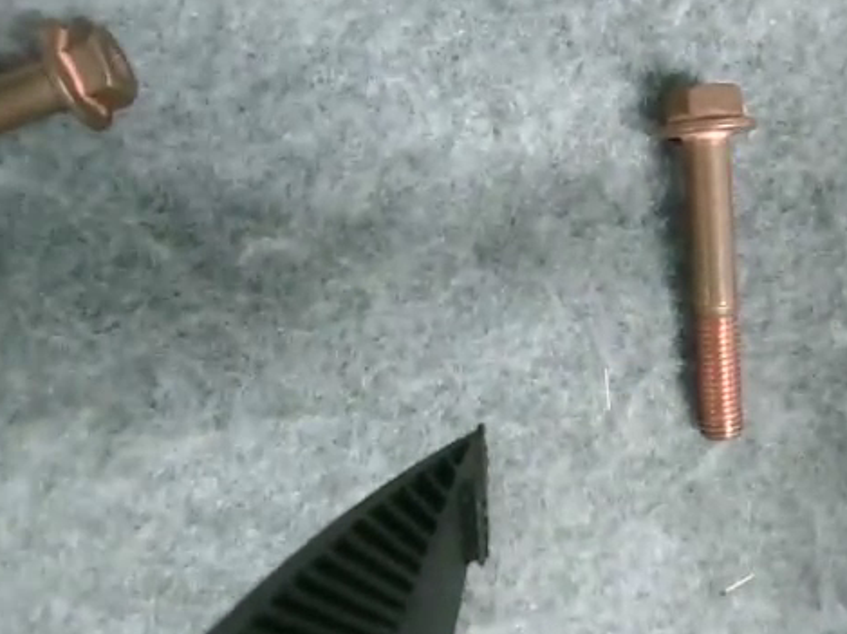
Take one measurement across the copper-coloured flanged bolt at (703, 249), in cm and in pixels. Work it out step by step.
Physical span ≈ 6.7 cm
Opposite edges: (698, 397), (710, 83)
Apparent span = √((710 - 698)² + (397 - 83)²) = 314 px
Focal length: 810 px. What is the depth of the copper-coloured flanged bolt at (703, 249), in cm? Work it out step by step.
Depth = focal length · physical span / apparent span = 810 · 6.7 / 314 = 17.3 cm
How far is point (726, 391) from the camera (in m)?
0.177
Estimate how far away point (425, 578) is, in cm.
10.3
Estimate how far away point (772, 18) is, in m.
0.179
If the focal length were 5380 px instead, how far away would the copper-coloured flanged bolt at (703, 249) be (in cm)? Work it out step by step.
Depth = focal length · physical span / apparent span = 5380 · 6.7 / 314 = 114.8 cm
